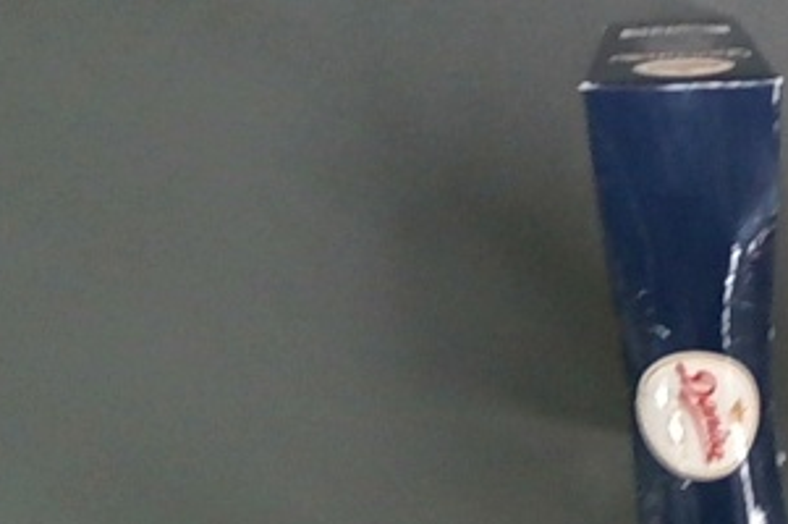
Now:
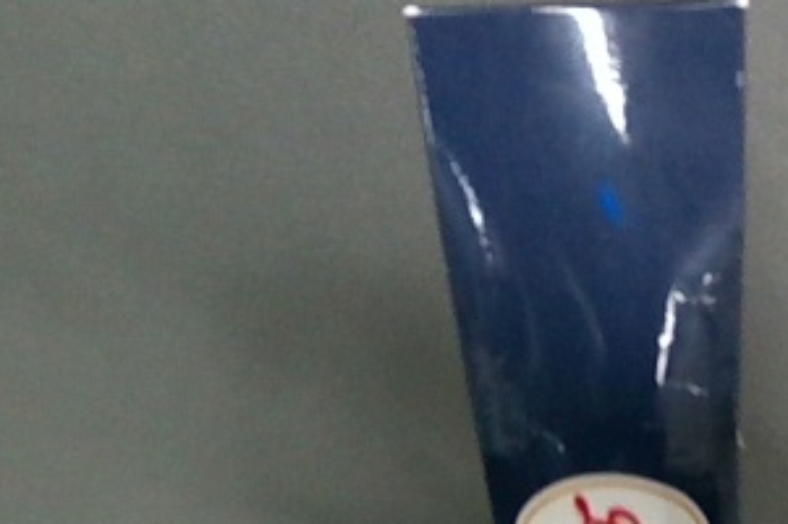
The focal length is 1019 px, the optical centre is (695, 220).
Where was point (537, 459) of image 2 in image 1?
moved
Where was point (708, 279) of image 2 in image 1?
moved
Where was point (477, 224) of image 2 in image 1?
moved
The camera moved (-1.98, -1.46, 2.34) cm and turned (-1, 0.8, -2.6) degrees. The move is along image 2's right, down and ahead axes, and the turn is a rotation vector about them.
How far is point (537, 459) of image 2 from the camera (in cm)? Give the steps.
In image 1: it moved, so can't triangulate
Depth ≈ 17.1 cm
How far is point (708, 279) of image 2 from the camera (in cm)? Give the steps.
In image 1: it moved, so can't triangulate
Depth ≈ 17.4 cm
